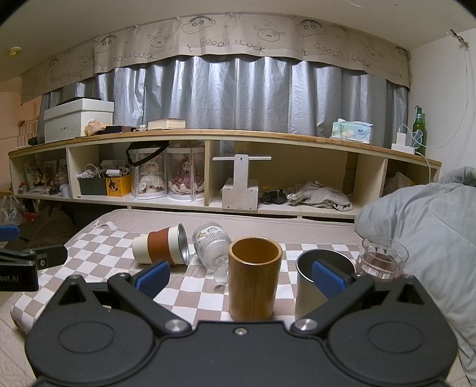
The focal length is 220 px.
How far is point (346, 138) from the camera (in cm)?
83.1
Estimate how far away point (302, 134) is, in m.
1.013
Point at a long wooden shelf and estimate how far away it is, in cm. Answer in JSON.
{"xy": [226, 137], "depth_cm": 73.7}
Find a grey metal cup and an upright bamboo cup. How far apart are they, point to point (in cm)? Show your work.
Grey metal cup: at (307, 296), depth ≈ 26.7 cm
Upright bamboo cup: at (254, 278), depth ≈ 26.0 cm
Offset in the image plane ≈ 7.6 cm
Depth offset = 26.7 - 26.0 = 0.7 cm
Total distance = √(offset in the image plane² + depth offset²) = √(7.6² + 0.7²) = 7.6 cm
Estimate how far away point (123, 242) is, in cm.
48.0
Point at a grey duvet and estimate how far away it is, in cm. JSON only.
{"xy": [431, 232], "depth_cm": 41.9}
